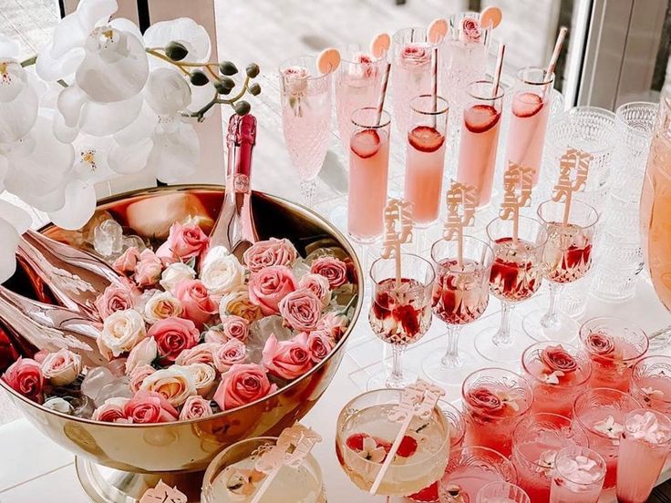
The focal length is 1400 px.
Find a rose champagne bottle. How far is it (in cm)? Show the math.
Pixel: (237, 190)
Endpoints: (232, 252), (242, 116)
Size in the image = √((242 - 232)² + (252 - 116)²) = 136 px
True size ≈ 15.0 cm
Distance = focal length · true size / size in the image = 1400 · 15.0 / 136 = 154.4 cm
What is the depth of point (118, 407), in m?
1.340
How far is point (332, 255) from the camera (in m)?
1.525
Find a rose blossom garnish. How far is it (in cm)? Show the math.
Pixel: (242, 386)
Endpoints: (213, 398), (267, 375)
Size in the image = √((267 - 213)² + (398 - 375)²) = 59 px
True size ≈ 5.6 cm
Distance = focal length · true size / size in the image = 1400 · 5.6 / 59 = 132.9 cm
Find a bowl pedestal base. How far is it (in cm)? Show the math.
Pixel: (131, 483)
Endpoints: (79, 480), (200, 487)
Size in the image = √((200 - 79)² + (487 - 480)²) = 121 px
True size ≈ 12.6 cm
Distance = focal length · true size / size in the image = 1400 · 12.6 / 121 = 145.8 cm
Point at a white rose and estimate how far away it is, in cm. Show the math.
Pixel: (171, 384)
Endpoints: (142, 381), (195, 388)
Size in the image = √((195 - 142)² + (388 - 381)²) = 53 px
True size ≈ 5.2 cm
Distance = focal length · true size / size in the image = 1400 · 5.2 / 53 = 137.4 cm
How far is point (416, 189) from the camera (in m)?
1.740
